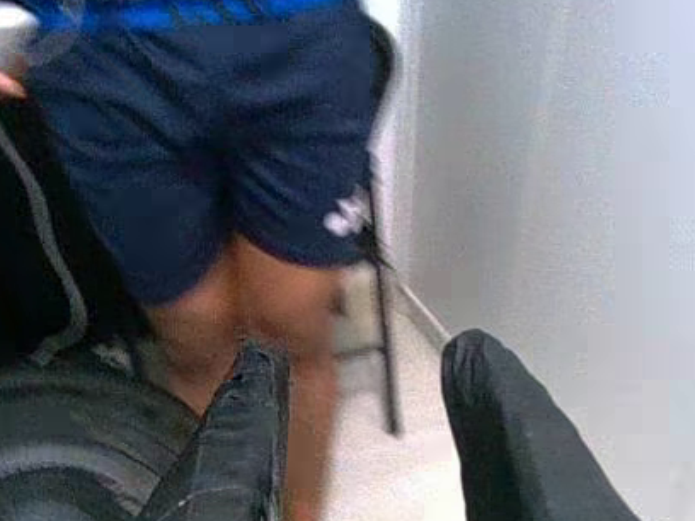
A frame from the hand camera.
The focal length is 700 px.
Q: Estimate how far from the lens the spot at pixel (x=57, y=440) is.
[A] 37.3 in [B] 18.4 in
A: [B]
Q: Depth estimate for the spot at pixel (x=266, y=465), please.
[A] 3.0 in [B] 6.0 in [C] 11.8 in
A: [A]
Q: Range to the spot at pixel (x=230, y=411)?
[A] 0.4 in [B] 0.8 in [C] 1.7 in [D] 3.3 in
A: [D]
Q: Give the depth of the spot at pixel (x=109, y=125) relative to the camera.
[A] 23.2 in [B] 34.3 in
A: [A]
Q: Please report the distance between the lens and the spot at pixel (x=46, y=513).
[A] 34.5 in [B] 18.8 in [C] 63.5 in [D] 10.2 in
A: [B]
